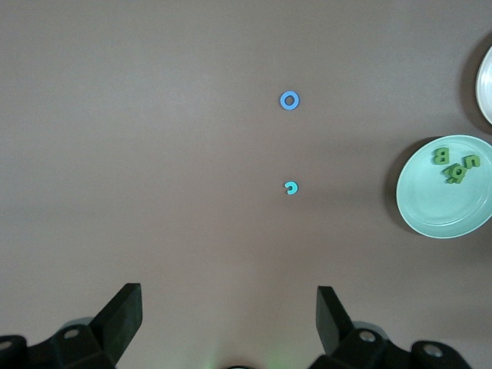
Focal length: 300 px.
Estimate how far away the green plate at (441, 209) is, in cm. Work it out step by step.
True size ≈ 19.4 cm
Opposite edges: (444, 137), (444, 237)
Size in pixels = 237 − 137 = 100 px
Depth = focal length × true size ÷ size in pixels = 300 × 19.4 ÷ 100 = 58.2 cm
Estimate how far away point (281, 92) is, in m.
0.539
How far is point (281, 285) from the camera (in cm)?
62.9
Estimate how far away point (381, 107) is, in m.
0.541
